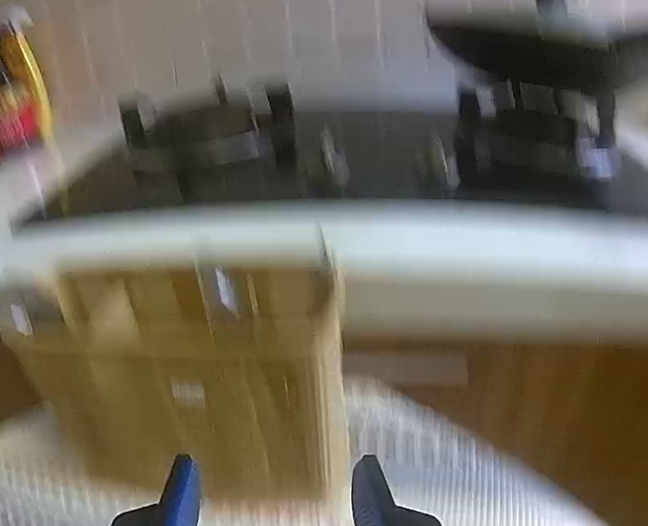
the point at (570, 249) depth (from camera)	14.0in
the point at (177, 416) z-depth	9.6in
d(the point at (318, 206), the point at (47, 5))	29.9in
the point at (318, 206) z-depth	16.6in
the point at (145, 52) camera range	32.2in
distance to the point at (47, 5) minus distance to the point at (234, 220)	13.8in
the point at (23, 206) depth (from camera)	19.7in
